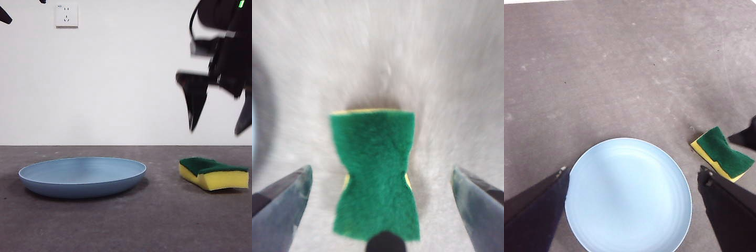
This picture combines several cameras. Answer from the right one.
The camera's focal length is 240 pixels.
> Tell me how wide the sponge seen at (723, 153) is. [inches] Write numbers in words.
two inches
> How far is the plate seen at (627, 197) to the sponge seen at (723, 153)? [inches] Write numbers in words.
eight inches
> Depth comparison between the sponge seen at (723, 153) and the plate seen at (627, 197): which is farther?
the sponge
